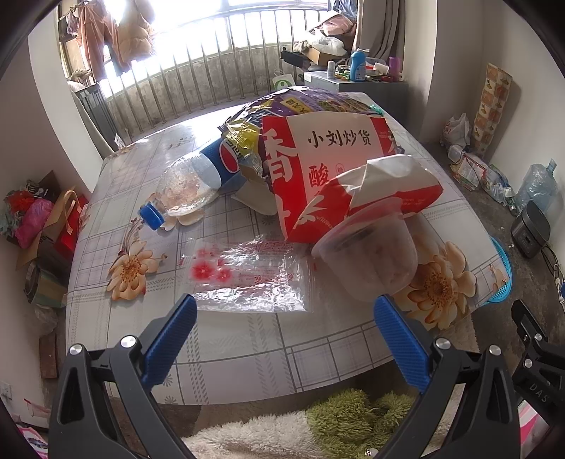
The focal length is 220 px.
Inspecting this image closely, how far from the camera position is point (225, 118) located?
0.432m

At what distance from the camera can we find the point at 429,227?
8.35 inches

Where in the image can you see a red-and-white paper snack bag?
[339, 170]

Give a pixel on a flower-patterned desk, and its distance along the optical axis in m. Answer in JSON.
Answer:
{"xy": [247, 353], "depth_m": 0.156}

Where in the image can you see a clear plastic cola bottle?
(198,177)

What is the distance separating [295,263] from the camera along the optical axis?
0.667 ft

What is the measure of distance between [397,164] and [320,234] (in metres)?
0.085

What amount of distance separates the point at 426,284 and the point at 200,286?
8.56 inches

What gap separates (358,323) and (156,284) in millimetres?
205

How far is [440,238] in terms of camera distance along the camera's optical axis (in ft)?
0.664

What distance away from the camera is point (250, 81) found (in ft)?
5.866

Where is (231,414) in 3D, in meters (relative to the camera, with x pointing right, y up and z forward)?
(-0.041, -0.136, 0.124)

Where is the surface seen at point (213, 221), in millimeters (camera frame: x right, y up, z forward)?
(-83, 20, 246)

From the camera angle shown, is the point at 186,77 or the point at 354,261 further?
the point at 186,77

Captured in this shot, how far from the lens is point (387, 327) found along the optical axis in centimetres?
8.8

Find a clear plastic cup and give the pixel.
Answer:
(371, 261)

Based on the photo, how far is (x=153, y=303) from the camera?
0.621 ft

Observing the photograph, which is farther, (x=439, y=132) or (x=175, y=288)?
(x=439, y=132)

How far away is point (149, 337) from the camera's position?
0.066 meters

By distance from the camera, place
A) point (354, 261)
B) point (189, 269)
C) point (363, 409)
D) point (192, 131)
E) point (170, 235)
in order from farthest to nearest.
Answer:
point (192, 131) → point (170, 235) → point (189, 269) → point (354, 261) → point (363, 409)

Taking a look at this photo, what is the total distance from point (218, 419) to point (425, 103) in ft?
5.184
